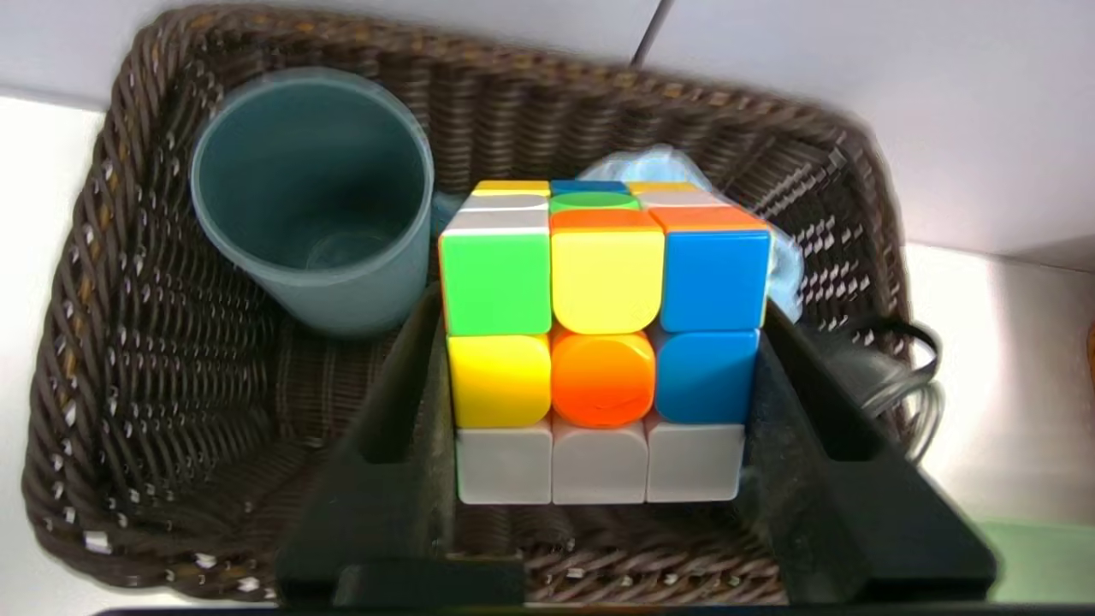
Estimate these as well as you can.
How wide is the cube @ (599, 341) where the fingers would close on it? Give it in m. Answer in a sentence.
The cube @ (599, 341) is roughly 0.018m across.
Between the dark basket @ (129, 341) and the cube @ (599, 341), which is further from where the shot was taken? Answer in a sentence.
In this photo, of the cube @ (599, 341) and the dark basket @ (129, 341), the more distant one is the dark basket.
